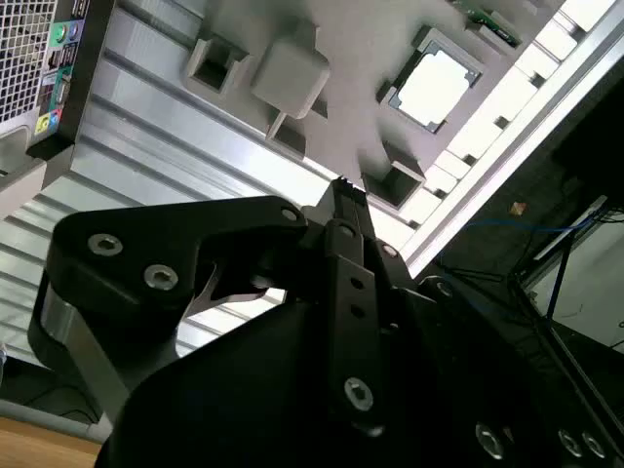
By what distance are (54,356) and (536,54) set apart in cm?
35.6

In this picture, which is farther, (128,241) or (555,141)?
(555,141)

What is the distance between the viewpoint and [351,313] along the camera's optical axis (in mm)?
86

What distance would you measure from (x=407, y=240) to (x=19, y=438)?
92.9cm

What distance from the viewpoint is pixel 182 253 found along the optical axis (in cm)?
8.5

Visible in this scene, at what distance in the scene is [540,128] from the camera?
1.068 feet

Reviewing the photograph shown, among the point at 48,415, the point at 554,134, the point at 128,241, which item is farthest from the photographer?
the point at 554,134

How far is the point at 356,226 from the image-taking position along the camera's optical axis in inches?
5.25

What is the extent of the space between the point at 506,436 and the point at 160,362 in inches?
2.56

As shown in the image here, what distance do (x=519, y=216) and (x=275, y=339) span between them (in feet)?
4.640

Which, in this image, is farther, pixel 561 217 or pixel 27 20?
pixel 561 217

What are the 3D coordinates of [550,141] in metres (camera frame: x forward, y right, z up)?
(1.154, 0.724, 0.271)

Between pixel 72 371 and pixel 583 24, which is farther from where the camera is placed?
pixel 583 24

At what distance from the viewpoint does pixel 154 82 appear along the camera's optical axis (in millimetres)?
309

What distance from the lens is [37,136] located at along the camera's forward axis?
0.287 metres

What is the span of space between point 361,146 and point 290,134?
63 millimetres

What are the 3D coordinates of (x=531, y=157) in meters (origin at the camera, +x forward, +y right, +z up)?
(1.186, 0.686, 0.230)

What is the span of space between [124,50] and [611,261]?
148.1 cm

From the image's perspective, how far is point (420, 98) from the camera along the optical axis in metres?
0.295

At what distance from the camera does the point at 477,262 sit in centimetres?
139.8

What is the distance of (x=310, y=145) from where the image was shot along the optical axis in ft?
1.087

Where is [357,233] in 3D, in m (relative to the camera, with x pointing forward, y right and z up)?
(0.128, 0.015, -0.001)

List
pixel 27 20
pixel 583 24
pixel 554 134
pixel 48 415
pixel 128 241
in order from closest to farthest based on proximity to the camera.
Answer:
pixel 128 241, pixel 27 20, pixel 583 24, pixel 48 415, pixel 554 134
